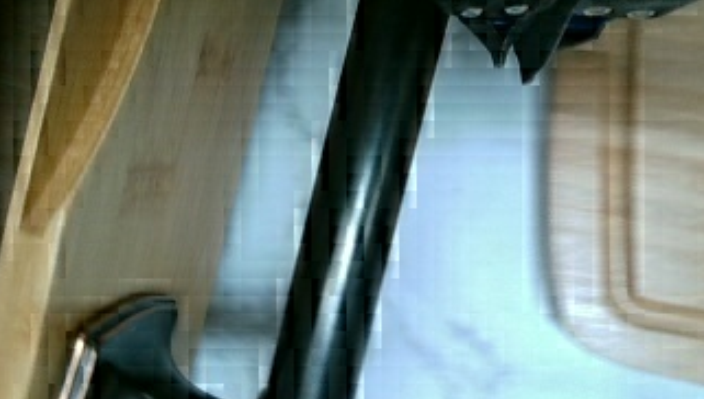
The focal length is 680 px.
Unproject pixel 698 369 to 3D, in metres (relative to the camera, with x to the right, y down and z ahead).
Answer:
(0.108, 0.053, 0.208)

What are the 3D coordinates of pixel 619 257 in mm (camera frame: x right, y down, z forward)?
(84, 18, 210)

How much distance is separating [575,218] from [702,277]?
43 mm

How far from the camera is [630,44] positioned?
20.9 cm

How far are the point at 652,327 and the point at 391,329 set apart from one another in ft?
0.280

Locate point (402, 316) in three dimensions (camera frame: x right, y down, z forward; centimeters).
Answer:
(1.8, 4.1, 23.7)

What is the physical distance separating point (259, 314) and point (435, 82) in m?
0.103

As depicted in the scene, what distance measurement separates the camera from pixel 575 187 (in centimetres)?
21.2

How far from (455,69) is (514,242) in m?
0.063

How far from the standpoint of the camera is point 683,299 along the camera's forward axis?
20.8 cm

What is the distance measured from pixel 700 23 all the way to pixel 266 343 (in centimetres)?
17.9

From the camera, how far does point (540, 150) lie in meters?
0.229

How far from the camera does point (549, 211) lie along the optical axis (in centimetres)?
21.5

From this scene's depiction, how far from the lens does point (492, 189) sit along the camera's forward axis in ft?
0.759

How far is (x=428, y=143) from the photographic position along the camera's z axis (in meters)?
0.235

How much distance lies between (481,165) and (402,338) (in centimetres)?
6.6

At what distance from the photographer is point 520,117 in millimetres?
230

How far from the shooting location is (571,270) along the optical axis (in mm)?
211
